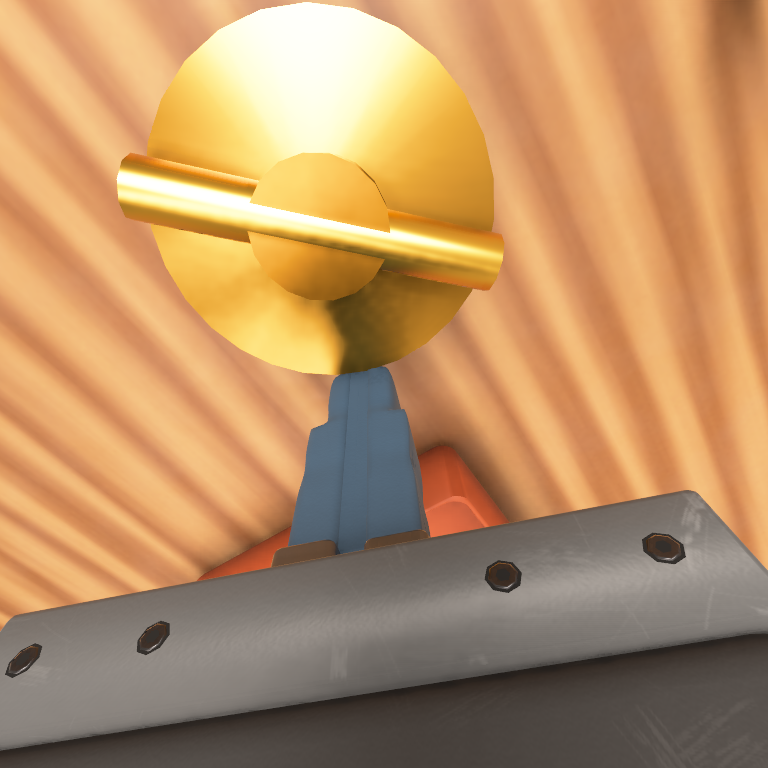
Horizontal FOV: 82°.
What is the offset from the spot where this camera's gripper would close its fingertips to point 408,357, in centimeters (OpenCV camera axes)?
(2.0, -1.8, 9.4)

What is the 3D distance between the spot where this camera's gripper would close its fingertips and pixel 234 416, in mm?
138

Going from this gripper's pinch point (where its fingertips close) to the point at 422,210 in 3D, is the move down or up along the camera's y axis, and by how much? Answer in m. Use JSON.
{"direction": "up", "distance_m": 0.051}

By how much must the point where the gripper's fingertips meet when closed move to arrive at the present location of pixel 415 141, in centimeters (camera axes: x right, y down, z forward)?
(1.4, -6.6, -4.1)

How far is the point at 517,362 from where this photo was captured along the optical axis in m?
0.253

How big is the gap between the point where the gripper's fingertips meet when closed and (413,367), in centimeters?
10.1

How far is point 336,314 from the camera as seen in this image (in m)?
0.134

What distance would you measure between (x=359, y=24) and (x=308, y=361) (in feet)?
0.291

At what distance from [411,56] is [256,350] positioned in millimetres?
90

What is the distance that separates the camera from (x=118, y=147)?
0.195 meters

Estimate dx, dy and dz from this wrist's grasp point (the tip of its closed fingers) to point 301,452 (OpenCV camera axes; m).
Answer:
(-0.046, 0.040, 0.123)

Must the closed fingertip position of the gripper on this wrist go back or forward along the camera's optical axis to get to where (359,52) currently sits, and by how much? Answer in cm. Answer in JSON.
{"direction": "back", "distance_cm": 5.0}

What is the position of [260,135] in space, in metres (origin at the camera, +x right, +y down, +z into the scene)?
(-0.031, -0.062, 0.111)

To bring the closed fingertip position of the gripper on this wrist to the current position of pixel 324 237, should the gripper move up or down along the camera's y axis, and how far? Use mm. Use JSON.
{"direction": "up", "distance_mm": 40}

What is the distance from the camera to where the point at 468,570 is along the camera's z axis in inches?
2.39

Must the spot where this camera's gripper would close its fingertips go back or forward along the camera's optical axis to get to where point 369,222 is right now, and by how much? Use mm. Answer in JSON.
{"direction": "back", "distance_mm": 43}

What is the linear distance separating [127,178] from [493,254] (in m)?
0.091

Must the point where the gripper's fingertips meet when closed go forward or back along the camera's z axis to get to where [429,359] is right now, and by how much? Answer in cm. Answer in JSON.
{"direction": "forward", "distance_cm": 9.5}

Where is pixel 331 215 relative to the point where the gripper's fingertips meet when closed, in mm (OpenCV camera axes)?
(-7, -45, -45)

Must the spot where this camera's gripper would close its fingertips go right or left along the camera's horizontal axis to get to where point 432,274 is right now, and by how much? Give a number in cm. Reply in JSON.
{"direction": "right", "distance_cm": 1.9}
